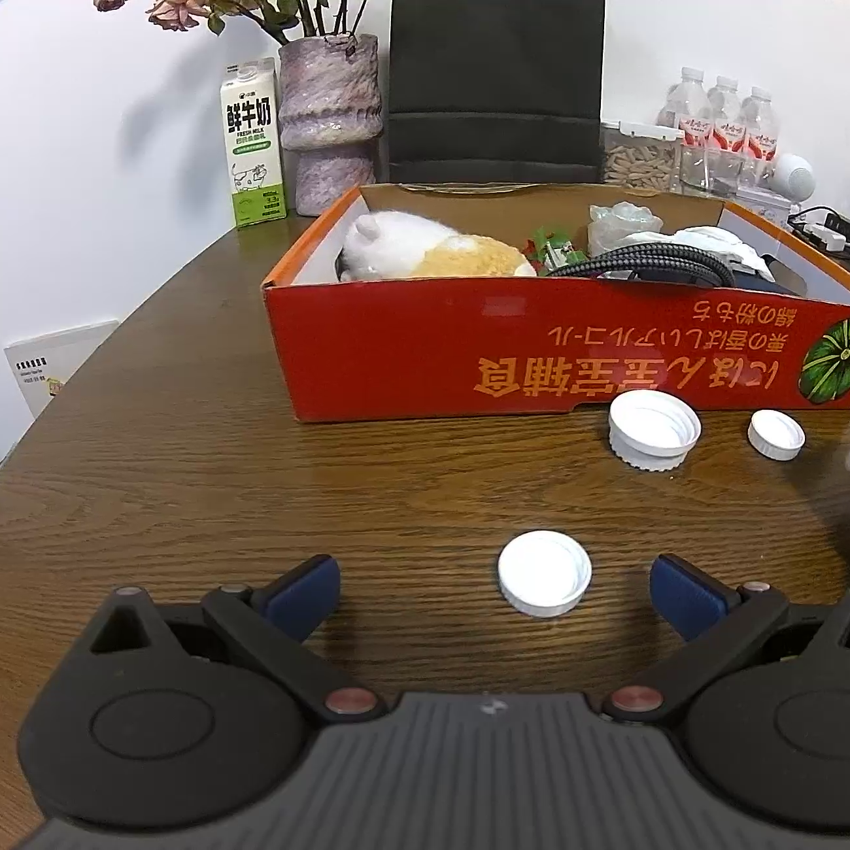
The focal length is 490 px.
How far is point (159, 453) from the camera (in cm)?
20.9
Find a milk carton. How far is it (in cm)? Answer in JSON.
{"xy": [246, 93], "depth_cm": 44.5}
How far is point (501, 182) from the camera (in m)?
0.54
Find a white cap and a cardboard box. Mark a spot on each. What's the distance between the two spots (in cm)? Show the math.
White cap: at (544, 571), depth: about 15.5 cm
Cardboard box: at (450, 346), depth: about 20.1 cm
Difference across the image: about 8.8 cm
Depth difference = 20.1 - 15.5 = 4.6 cm
Distance = sqrt(difference across the image^2 + depth difference^2) = sqrt(8.8^2 + 4.6^2) = 9.9 cm
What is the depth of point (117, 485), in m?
0.19
